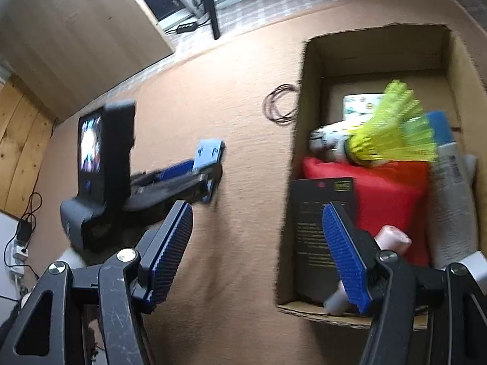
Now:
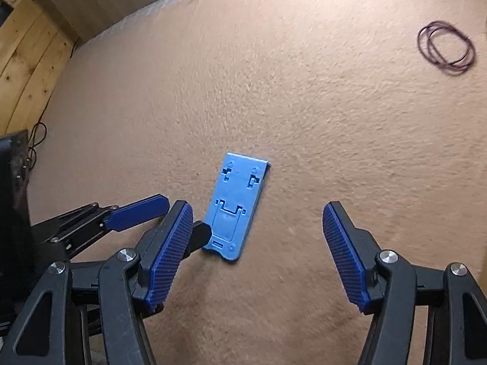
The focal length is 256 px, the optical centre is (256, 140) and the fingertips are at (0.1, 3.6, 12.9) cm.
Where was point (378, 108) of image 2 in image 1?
[233, 159]
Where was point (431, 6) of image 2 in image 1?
[282, 71]
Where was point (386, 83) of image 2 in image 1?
[239, 142]
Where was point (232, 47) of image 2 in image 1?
[158, 130]
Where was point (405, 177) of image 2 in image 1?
[247, 198]
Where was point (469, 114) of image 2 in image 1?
[291, 150]
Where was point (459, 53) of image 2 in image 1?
[292, 106]
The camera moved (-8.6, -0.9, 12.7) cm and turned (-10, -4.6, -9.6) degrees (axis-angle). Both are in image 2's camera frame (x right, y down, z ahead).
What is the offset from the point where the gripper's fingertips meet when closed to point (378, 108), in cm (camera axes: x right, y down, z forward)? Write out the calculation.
Same point in image 1: (233, 159)
Lens distortion: too large to triangulate
Depth ≈ 16.2 cm
Right of the camera ≈ 8.4 cm
Down from the camera ≈ -2.2 cm
From the fingertips = (right, down, depth) - fingertips = (8.4, -2.2, 16.2) - (0.1, 3.6, 12.9) = (8.3, -5.8, 3.3) cm
Would the fingertips close on that exact spot? no
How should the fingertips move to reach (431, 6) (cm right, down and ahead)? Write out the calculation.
Same point in image 1: (282, 71)
Lens distortion: too large to triangulate
Depth ≈ 17.1 cm
Right of the camera ≈ 16.2 cm
Down from the camera ≈ -12.4 cm
From the fingertips = (right, down, depth) - fingertips = (16.2, -12.4, 17.1) - (0.1, 3.6, 12.9) = (16.1, -16.0, 4.2) cm
Would the fingertips close on that exact spot? no
